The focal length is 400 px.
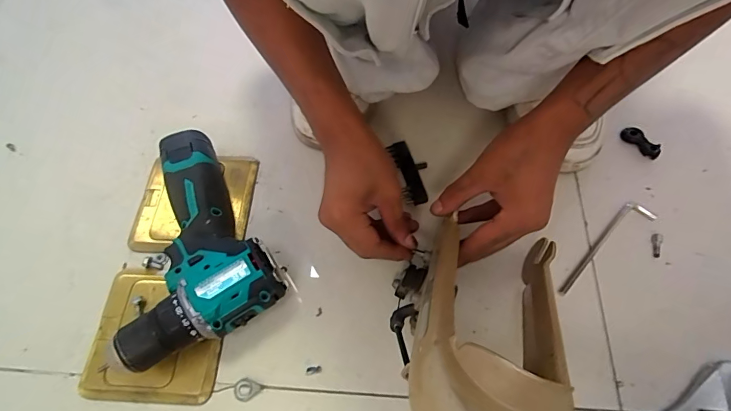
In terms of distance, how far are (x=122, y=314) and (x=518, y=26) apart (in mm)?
447

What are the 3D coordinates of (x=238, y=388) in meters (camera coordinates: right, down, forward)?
(-0.112, 0.161, 0.356)

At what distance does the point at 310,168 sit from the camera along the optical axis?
452mm

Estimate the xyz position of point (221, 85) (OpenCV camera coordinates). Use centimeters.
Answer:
(-18.4, -15.3, 51.6)

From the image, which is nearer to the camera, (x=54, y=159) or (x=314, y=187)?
(x=314, y=187)

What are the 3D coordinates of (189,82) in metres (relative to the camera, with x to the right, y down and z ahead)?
(-0.231, -0.162, 0.529)

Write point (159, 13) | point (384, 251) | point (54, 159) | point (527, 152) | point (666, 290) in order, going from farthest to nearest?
point (159, 13), point (54, 159), point (666, 290), point (384, 251), point (527, 152)

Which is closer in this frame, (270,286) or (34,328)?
(270,286)

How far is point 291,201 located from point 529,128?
9.83 inches

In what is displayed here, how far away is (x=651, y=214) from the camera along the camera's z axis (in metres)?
0.419

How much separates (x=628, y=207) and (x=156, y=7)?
0.684m

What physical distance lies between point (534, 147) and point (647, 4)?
0.115 meters

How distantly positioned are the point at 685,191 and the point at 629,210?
6.7 cm

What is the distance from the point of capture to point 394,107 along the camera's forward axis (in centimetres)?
49.8

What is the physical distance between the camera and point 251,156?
0.469 m

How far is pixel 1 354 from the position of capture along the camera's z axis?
374mm

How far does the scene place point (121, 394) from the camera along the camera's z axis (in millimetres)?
354

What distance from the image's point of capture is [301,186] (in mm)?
446

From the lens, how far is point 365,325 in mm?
379

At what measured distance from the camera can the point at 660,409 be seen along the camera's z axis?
332 millimetres

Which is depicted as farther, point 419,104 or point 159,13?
point 159,13

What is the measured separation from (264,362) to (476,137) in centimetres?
32.7

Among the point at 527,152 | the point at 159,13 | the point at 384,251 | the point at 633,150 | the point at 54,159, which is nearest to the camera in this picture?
the point at 527,152
